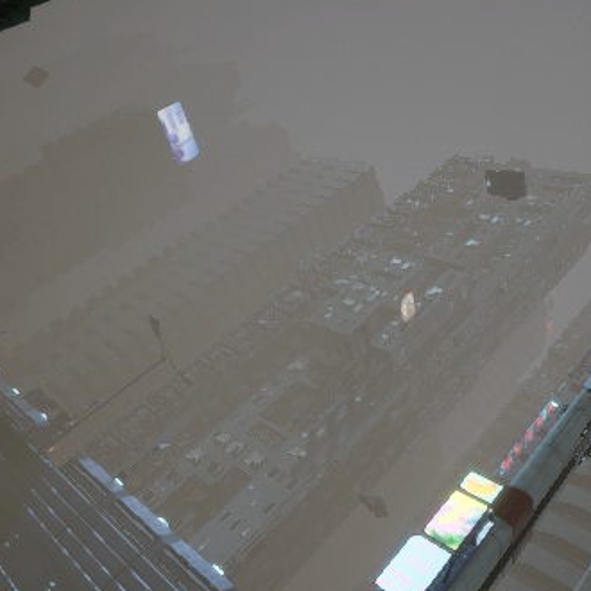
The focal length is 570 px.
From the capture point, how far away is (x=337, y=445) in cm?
5319

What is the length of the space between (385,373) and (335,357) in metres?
7.56

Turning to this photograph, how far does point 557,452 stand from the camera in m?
15.4

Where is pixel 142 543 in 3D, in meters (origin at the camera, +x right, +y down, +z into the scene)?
(-9.16, 15.10, 33.24)

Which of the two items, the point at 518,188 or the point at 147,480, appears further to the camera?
the point at 147,480

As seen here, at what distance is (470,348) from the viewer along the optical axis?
6794 cm

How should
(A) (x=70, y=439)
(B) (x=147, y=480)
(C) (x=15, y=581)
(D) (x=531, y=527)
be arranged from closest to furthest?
(D) (x=531, y=527) < (C) (x=15, y=581) < (B) (x=147, y=480) < (A) (x=70, y=439)

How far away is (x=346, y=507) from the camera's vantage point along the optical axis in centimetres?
5643

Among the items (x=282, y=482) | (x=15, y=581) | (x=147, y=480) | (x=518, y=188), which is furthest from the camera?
(x=147, y=480)

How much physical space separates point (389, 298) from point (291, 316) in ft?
39.3

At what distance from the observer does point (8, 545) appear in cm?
3553

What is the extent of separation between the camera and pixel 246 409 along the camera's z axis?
6101 cm

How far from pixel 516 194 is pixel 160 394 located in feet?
137

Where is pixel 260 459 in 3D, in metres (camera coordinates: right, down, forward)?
(-3.30, 16.35, 54.54)

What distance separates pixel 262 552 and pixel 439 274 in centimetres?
4014

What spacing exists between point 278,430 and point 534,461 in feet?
143

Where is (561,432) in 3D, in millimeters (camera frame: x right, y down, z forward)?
(7867, 4093, 15897)

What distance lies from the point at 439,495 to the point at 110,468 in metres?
42.6

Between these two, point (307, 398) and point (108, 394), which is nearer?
point (307, 398)

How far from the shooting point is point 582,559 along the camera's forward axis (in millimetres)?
36243

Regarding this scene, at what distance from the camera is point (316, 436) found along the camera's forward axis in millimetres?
55108

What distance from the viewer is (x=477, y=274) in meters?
69.7

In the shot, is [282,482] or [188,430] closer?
[282,482]
